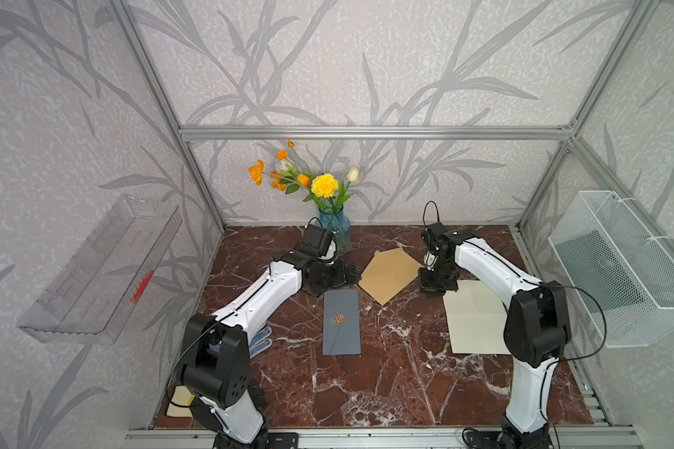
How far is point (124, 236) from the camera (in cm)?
77.0
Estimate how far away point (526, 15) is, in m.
0.76
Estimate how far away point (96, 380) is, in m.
0.69
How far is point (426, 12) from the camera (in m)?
0.75
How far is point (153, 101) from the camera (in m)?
0.86
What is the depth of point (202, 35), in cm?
78.5
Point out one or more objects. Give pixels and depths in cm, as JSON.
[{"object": "white wire mesh basket", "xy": [644, 302], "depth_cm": 60.7}, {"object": "yellow orange flower bouquet", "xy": [286, 173], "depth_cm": 102.9}]
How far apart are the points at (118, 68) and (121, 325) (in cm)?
60.6
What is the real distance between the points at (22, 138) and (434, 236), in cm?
81.5
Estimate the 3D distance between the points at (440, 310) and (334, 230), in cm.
42.7
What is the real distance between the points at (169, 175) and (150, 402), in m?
0.65
